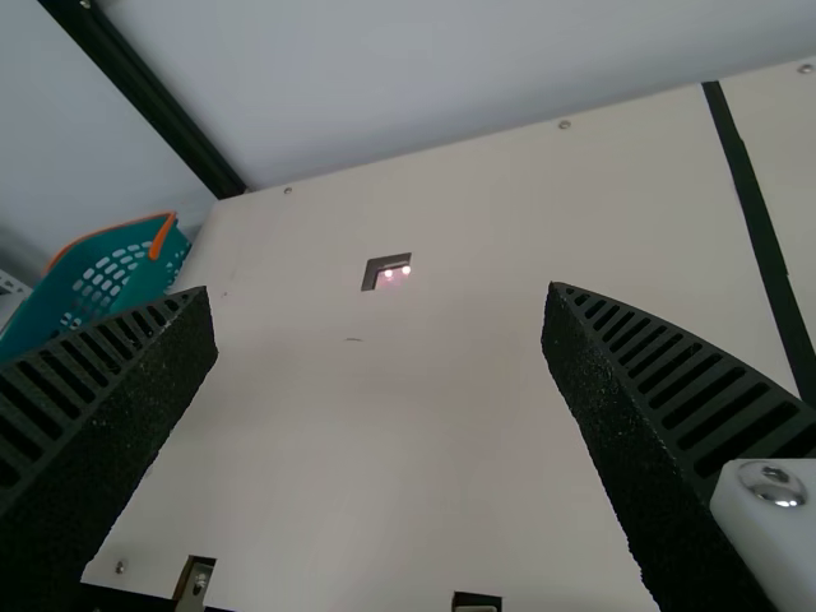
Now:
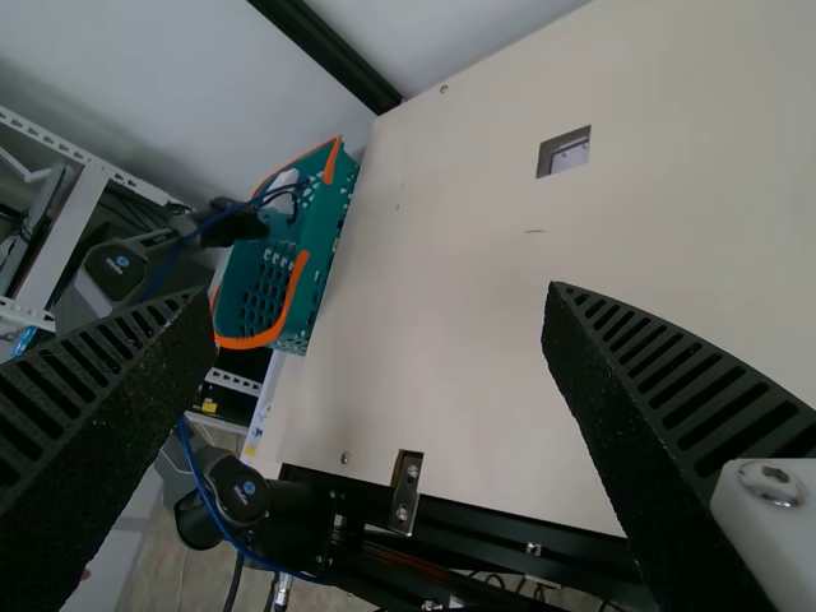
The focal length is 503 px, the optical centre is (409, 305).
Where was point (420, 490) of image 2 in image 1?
[206, 602]
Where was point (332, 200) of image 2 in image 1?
[155, 274]
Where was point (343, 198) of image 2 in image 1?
[168, 273]
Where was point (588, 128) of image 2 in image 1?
[408, 255]
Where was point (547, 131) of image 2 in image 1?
[374, 252]
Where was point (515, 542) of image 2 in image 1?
out of view
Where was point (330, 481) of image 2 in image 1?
[98, 596]
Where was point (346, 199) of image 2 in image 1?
[171, 275]
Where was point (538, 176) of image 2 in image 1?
[362, 289]
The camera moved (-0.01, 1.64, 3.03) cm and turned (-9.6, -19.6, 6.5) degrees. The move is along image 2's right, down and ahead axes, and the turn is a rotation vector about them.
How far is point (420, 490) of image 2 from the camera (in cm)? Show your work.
Match in image 1: (206, 602)
Lens distortion: small
With the camera's turn undone = (206, 602) rotated by (9.6, 19.6, -6.5) degrees = (421, 493)
Shift in y = 493 - 490 = 3 px, too small to triangulate
Estimated depth ≈ 50.6 cm
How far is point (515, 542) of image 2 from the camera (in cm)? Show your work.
Match in image 1: out of view, so can't triangulate
Estimated depth ≈ 42.7 cm
